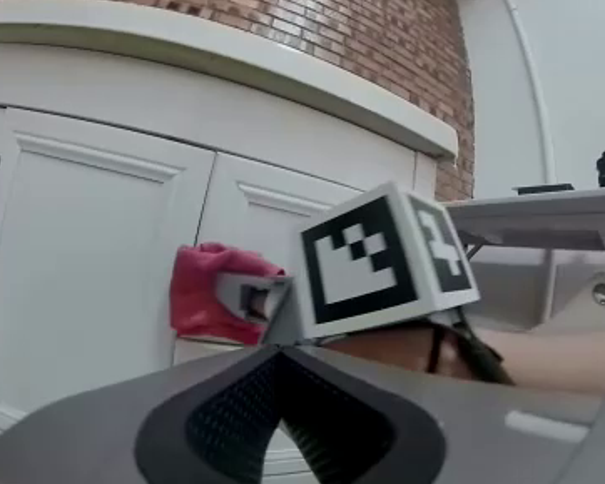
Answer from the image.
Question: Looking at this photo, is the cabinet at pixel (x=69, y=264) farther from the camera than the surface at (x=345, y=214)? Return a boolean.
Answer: true

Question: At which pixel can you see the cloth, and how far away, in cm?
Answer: (x=211, y=292), 22.3 cm

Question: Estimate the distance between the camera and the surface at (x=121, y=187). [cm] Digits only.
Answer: 23.8

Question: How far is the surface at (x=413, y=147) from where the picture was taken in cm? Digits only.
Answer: 38.0

